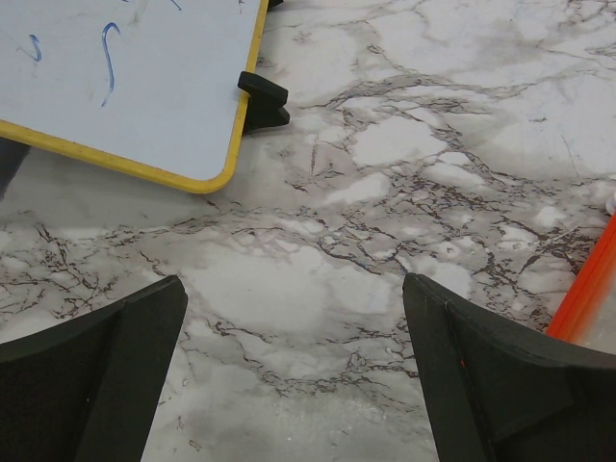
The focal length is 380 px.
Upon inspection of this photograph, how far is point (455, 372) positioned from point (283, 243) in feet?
0.426

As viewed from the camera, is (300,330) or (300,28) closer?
(300,330)

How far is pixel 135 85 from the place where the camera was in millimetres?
204

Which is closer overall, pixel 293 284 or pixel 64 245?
pixel 293 284

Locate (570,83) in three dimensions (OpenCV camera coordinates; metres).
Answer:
(0.172, -0.102, 0.248)

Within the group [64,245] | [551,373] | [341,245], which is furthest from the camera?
[64,245]

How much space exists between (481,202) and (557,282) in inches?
2.21

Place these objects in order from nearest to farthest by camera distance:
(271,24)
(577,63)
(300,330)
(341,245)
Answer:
(300,330)
(341,245)
(577,63)
(271,24)

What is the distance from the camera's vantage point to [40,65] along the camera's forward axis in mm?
185

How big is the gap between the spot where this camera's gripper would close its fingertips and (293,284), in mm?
52

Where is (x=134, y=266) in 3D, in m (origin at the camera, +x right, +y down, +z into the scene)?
(-0.103, 0.017, 0.217)

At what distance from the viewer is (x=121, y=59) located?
207 millimetres

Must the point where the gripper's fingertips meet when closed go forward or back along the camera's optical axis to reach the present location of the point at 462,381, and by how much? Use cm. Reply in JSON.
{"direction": "back", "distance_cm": 5.4}

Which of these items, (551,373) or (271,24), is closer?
(551,373)

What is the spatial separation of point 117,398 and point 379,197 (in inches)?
6.57

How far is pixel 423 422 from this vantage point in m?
0.163

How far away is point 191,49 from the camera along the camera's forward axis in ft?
0.762

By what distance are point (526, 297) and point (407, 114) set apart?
0.137 meters

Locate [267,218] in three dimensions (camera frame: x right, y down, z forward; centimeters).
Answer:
(-2.6, -1.0, 22.3)

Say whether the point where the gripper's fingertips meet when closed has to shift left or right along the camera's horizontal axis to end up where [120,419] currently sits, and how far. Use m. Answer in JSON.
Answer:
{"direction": "left", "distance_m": 0.043}

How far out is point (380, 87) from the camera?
0.873ft

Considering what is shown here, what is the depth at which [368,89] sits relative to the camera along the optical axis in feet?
0.873

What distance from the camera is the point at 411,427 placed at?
0.162 metres

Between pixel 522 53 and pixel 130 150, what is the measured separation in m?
0.269

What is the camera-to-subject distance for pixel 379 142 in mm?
241

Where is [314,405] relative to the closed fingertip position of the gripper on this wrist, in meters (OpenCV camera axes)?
(0.008, 0.059, 0.022)

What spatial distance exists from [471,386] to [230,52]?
0.785 ft
